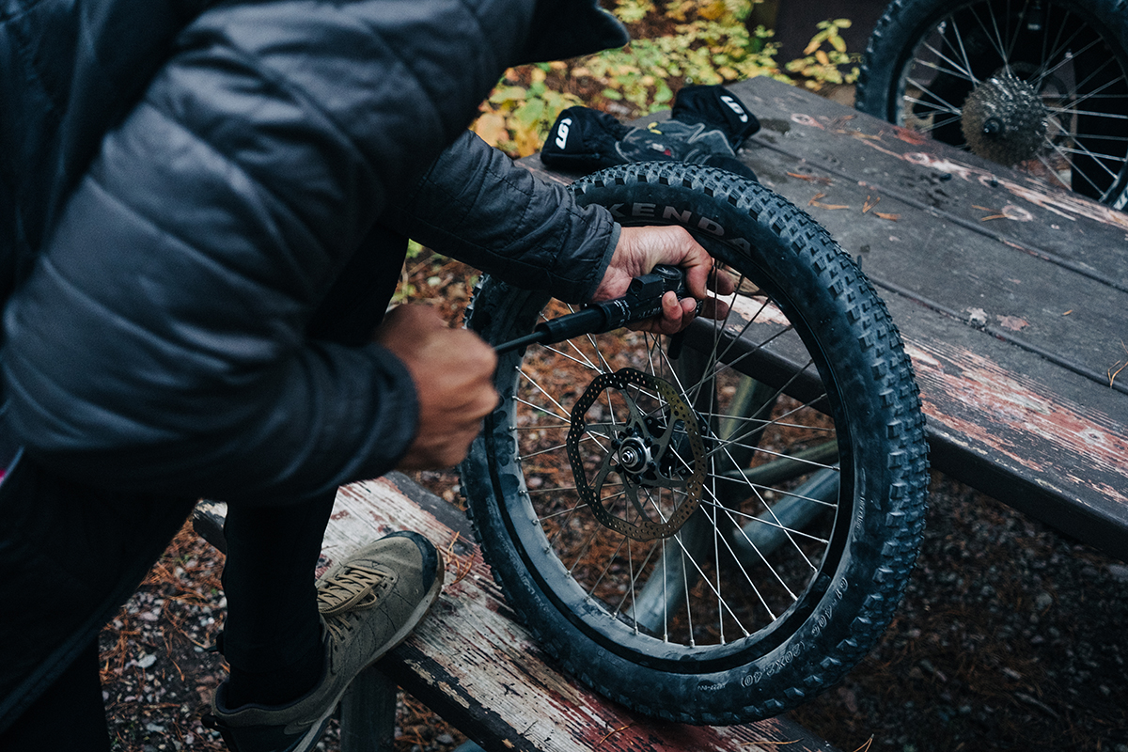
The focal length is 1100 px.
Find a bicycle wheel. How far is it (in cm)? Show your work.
Location: (705, 469)
Endpoints: (678, 717), (737, 180)
Size in pixels = √((737 - 678)² + (717 - 180)²) = 540 px
Real size ≈ 63.1 cm
Depth = focal length × real size / size in pixels = 1100 × 63.1 / 540 = 128.5 cm
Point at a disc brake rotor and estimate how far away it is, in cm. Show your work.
Location: (639, 457)
Endpoints: (621, 368), (655, 538)
Size in pixels = √((655 - 621)² + (538 - 368)²) = 173 px
Real size ≈ 19.7 cm
Depth = focal length × real size / size in pixels = 1100 × 19.7 / 173 = 125.3 cm
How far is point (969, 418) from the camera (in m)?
1.24
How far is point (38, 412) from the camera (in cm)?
73.1
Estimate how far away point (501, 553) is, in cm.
131.4
